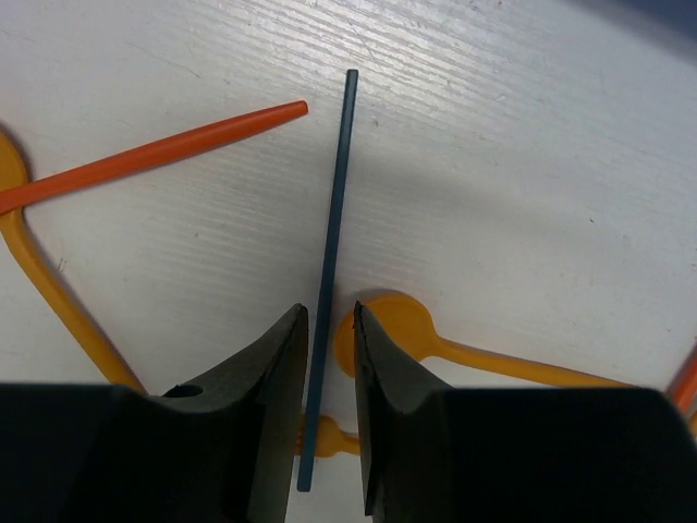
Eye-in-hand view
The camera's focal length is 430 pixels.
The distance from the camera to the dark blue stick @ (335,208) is 16.8 cm.
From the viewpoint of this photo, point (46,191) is 15.7 cm away.
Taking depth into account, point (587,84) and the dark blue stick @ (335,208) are 10.4 cm apart.
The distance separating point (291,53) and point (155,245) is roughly 9.0 cm.
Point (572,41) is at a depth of 15.1 cm.
